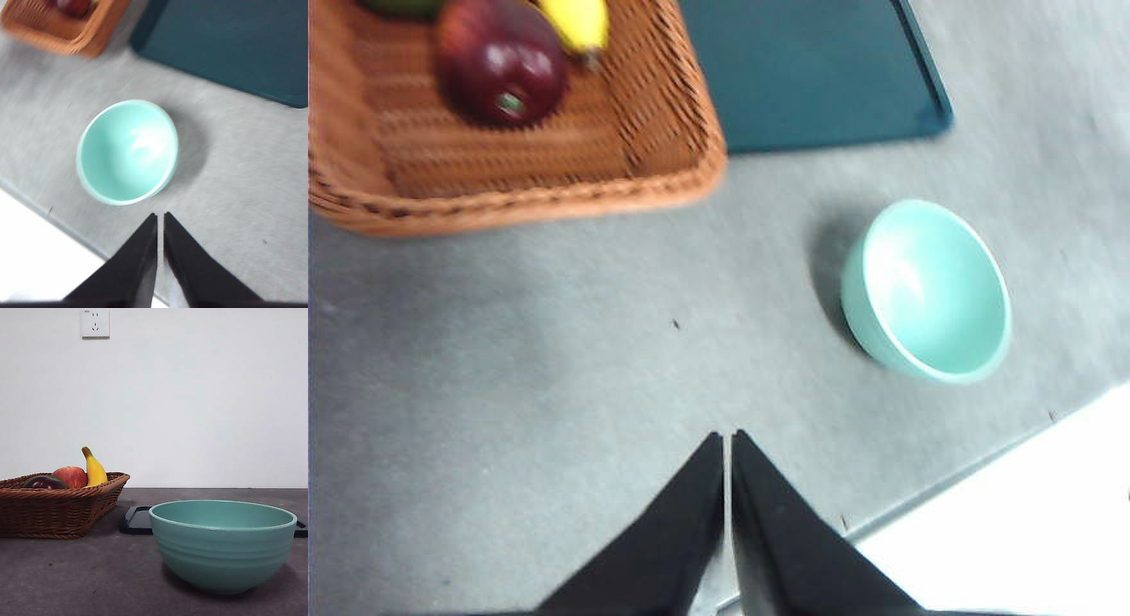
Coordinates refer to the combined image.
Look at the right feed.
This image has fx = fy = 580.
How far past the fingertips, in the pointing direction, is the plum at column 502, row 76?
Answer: 195 millimeters
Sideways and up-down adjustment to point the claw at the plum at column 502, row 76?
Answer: left: 109 millimeters / up: 77 millimeters
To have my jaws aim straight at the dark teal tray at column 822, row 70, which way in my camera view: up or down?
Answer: up
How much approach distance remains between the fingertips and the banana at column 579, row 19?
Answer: 250 millimeters
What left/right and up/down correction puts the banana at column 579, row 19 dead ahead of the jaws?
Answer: left: 82 millimeters / up: 107 millimeters
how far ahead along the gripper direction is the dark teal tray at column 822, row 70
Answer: 391 millimeters
